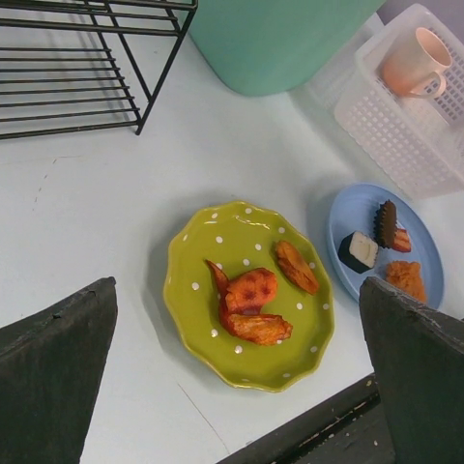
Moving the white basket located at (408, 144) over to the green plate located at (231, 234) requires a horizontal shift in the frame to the left.
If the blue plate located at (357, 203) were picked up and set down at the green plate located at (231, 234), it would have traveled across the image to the left.
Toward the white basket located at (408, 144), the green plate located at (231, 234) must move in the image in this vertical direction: up.
